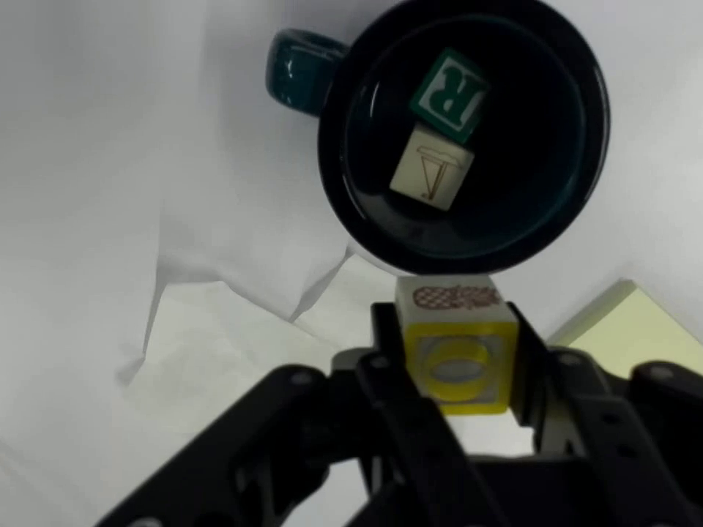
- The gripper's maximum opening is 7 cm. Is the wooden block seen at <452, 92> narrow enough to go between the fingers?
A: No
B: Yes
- B
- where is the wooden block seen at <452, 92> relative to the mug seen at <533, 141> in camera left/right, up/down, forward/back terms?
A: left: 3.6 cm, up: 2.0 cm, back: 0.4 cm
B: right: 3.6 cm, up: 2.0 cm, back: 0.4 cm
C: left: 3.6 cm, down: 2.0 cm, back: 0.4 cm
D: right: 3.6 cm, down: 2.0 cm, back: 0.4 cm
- A
